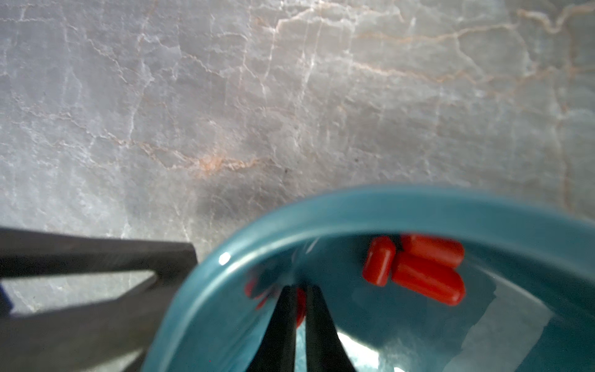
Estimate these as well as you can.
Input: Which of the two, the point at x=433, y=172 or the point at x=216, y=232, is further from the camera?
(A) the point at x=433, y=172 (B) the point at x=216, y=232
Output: (B) the point at x=216, y=232
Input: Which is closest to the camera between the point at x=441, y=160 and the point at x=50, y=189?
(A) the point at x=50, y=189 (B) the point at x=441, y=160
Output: (B) the point at x=441, y=160
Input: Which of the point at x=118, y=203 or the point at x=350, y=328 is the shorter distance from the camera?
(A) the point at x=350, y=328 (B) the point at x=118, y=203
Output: (A) the point at x=350, y=328
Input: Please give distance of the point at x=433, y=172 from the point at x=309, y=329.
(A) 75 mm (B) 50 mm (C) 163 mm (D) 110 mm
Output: (A) 75 mm
